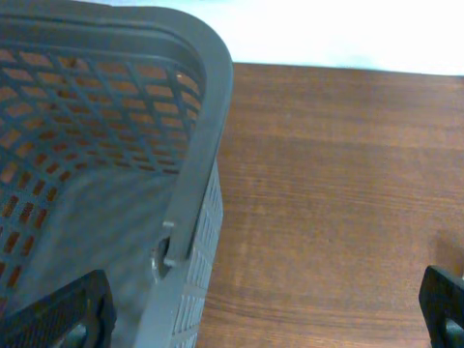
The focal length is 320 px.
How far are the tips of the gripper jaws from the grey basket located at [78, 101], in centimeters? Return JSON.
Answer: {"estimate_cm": 32.1}
